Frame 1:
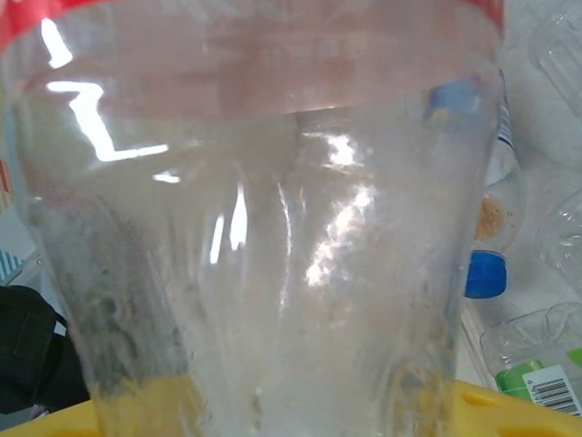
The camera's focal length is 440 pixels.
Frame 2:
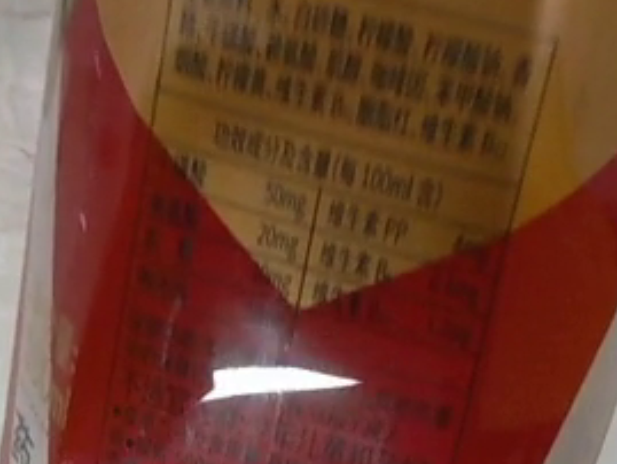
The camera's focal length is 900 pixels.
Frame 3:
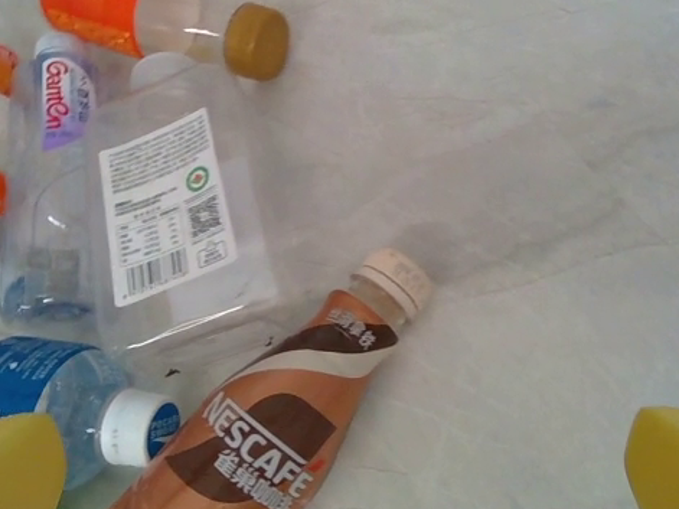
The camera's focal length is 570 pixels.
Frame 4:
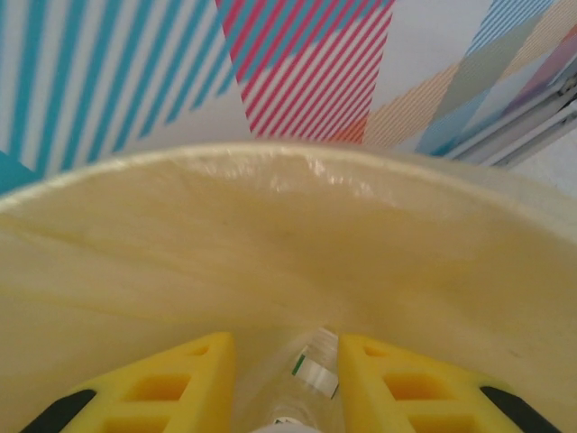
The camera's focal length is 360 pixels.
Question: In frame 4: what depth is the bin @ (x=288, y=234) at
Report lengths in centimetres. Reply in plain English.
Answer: 13.6 centimeters, roughly.

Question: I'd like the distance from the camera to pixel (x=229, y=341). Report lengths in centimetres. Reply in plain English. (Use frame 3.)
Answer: It's 24.9 centimeters away.

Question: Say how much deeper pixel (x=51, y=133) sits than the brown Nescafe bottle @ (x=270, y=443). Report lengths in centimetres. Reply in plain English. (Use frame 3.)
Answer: by 8.5 centimeters

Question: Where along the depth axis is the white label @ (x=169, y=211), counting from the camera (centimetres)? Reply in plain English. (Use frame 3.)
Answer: 25.7 centimeters.

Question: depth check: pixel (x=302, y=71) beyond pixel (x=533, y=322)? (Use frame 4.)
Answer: yes

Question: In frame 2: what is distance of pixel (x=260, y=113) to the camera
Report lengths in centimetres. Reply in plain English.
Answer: It's 7.3 centimeters away.

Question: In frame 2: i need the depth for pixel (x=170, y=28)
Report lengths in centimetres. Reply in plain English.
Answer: It's 7.3 centimeters away.

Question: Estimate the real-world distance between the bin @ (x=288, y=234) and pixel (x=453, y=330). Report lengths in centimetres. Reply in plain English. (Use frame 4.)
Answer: ~8.1 centimeters

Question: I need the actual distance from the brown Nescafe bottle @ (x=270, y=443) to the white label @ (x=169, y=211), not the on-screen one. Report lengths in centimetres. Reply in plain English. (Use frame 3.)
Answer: Around 11.4 centimeters, point to point.

